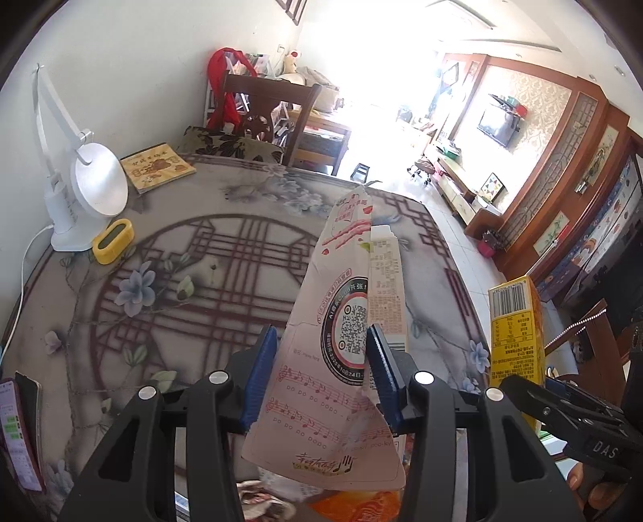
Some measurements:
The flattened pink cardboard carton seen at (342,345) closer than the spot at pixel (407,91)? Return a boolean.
true
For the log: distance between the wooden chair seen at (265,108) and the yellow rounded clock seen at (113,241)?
31.3 in
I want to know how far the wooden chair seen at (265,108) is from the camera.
31.7 in
